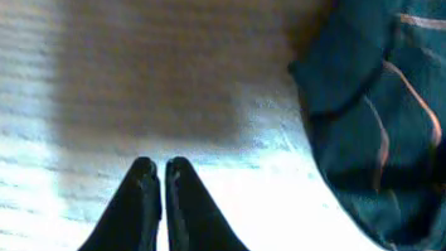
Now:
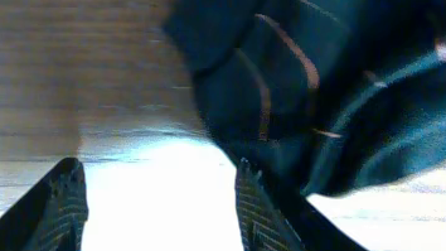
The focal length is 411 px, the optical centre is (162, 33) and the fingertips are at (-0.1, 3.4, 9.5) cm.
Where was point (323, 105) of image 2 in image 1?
out of view
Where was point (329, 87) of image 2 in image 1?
out of view
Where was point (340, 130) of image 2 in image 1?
out of view
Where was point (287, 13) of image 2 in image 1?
[414, 64]
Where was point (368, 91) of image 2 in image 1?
out of view
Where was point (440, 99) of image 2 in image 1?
out of view
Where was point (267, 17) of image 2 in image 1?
[393, 66]
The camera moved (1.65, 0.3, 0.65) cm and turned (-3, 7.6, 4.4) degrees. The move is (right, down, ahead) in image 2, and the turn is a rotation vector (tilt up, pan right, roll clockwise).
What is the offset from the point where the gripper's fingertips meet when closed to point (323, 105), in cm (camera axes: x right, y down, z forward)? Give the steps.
Match in image 1: out of view, so can't triangulate
Estimated depth ≈ 9.8 cm
Right of the camera = (x - centre x) · depth / focal length = (323 - 162) · 9.8 / 411 = 3.8 cm
Down from the camera = (y - centre y) · depth / focal length = (105 - 33) · 9.8 / 411 = 1.7 cm
Offset = (right, down, depth) - fingertips = (3.8, 1.7, 9.8) - (-0.1, 3.4, 9.5) = (3.9, -1.7, 0.3) cm
Is that point where the fingertips would close? maybe
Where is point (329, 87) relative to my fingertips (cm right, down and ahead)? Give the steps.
Match in image 1: out of view, so can't triangulate
Estimated depth ≈ 9.8 cm
Right of the camera = (x - centre x) · depth / focal length = (329 - 162) · 9.8 / 411 = 4.0 cm
Down from the camera = (y - centre y) · depth / focal length = (87 - 33) · 9.8 / 411 = 1.3 cm
Offset = (right, down, depth) - fingertips = (4.0, 1.3, 9.8) - (-0.1, 3.4, 9.5) = (4.1, -2.1, 0.3) cm
Is that point where the fingertips would close? maybe
